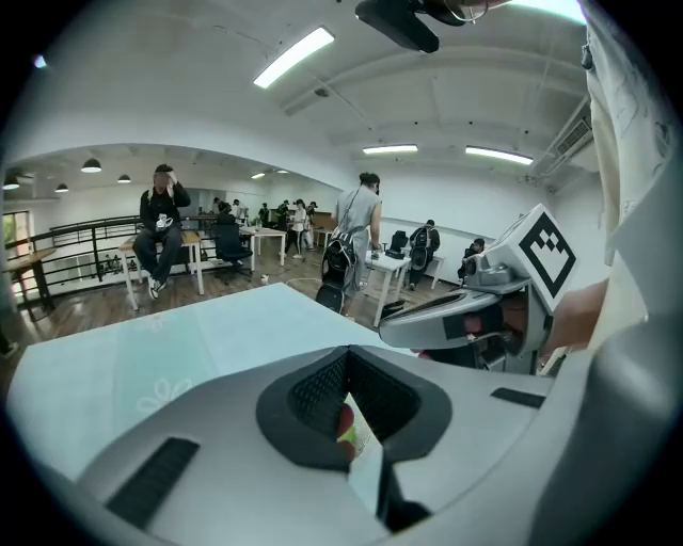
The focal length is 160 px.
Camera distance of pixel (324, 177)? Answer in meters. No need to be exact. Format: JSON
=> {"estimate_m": 3.93}
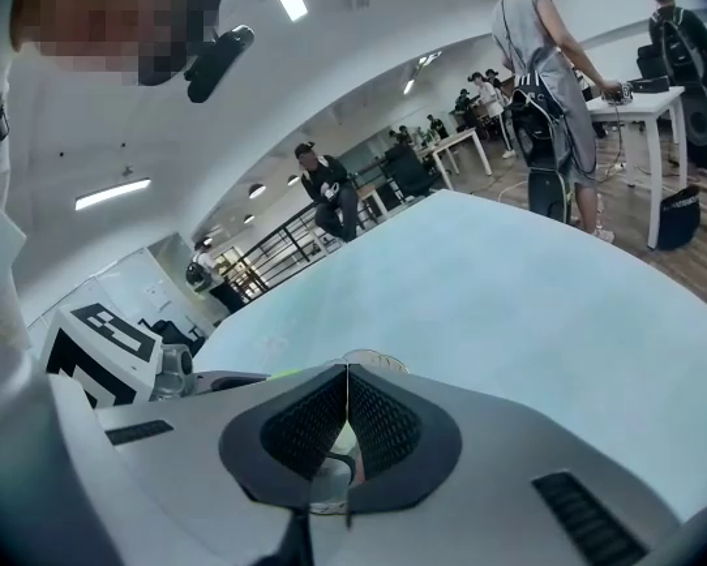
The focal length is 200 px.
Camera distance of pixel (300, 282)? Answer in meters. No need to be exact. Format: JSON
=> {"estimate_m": 0.66}
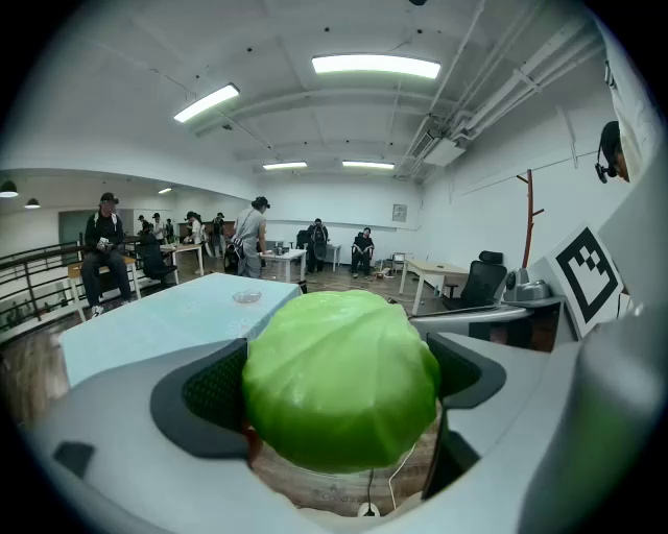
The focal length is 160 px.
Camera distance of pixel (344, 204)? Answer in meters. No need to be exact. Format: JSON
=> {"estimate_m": 5.00}
